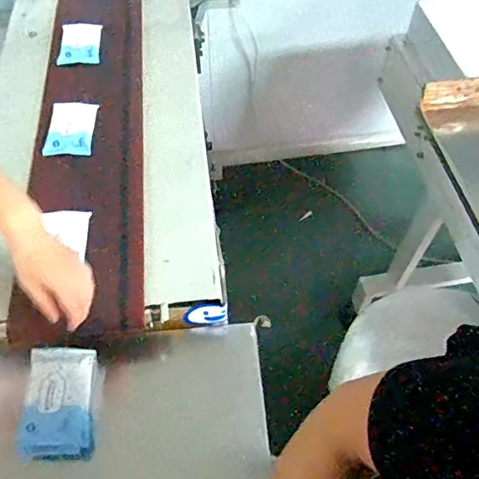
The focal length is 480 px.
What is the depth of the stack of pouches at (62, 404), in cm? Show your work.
Opposite edges: (57, 347), (57, 460)
Actual span ≈ 16.0 cm
Span in the image = 460 − 347 = 113 px
Distance from the camera = focal length × actual span / span in the image = 480 × 16.0 / 113 = 68.0 cm
